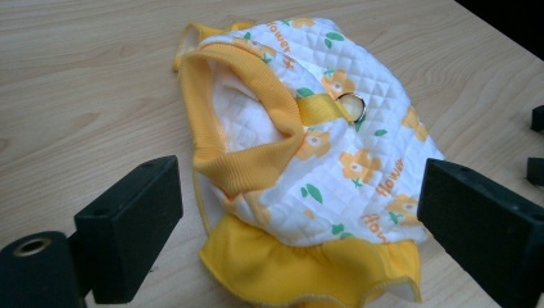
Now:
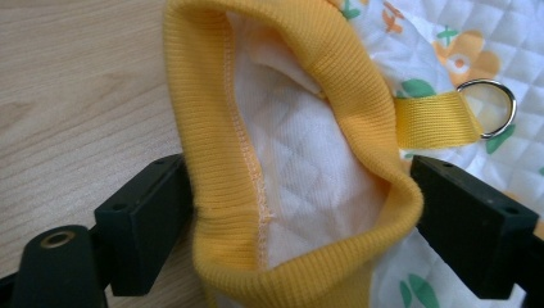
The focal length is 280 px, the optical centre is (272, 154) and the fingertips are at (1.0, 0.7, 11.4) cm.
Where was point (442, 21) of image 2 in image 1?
[325, 65]
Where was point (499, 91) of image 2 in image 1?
[357, 99]
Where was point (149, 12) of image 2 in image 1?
[163, 67]
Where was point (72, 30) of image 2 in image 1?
[119, 77]
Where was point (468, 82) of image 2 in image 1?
[342, 95]
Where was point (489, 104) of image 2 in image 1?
[354, 106]
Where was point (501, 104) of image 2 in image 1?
[359, 106]
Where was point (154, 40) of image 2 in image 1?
[166, 81]
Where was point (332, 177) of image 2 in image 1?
[263, 137]
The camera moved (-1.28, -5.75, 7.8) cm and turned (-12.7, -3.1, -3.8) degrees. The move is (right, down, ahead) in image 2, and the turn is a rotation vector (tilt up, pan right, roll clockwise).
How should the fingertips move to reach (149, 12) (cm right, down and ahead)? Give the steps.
Same point in image 1: (163, 67)
Lens distortion: small
Corrected for the turn = (163, 67) rotated by (12.7, 3.1, 3.8) degrees = (178, -12)
Shift in x = 178 - 149 = 29 px
Pixels from centre = 178 - 272 = -94 px
Depth = (focal length × move right - pixels from centre × move ahead) / shift = (280 × (-1.28) - (-94) × 7.8) / 29 = (-358.4 - (-733.2)) / 29 = 374.8 / 29 = 12.9 cm
Right of the camera = (x - centre x) × depth / focal length = (149 - 272) × 12.9 / 280 = -5.7 cm
Down from the camera = (y - centre y) × depth / focal length = (12 - 154) × 12.9 / 280 = -6.5 cm
From the fingertips = (right, down, depth) - fingertips = (-5.7, -6.5, 12.9) - (1.0, 0.7, 11.4) = (-6.7, -7.2, 1.5) cm
Is that point where the fingertips would close? no
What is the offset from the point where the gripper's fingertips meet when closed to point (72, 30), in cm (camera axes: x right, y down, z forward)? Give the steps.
Same point in image 1: (119, 77)
Lens distortion: small
Corrected for the turn = (119, 77) rotated by (12.7, 3.1, 3.8) degrees = (133, -3)
Shift in x = 133 - 72 = 61 px
Pixels from centre = 133 - 272 = -139 px
Depth = (focal length × move right - pixels from centre × move ahead) / shift = (280 × (-1.28) - (-139) × 7.8) / 61 = (-358.4 - (-1084.2)) / 61 = 725.8 / 61 = 11.9 cm
Right of the camera = (x - centre x) × depth / focal length = (72 - 272) × 11.9 / 280 = -8.5 cm
Down from the camera = (y - centre y) × depth / focal length = (30 - 154) × 11.9 / 280 = -5.3 cm
From the fingertips = (right, down, depth) - fingertips = (-8.5, -5.3, 11.9) - (1.0, 0.7, 11.4) = (-9.5, -6.0, 0.5) cm
Is that point where the fingertips would close? no
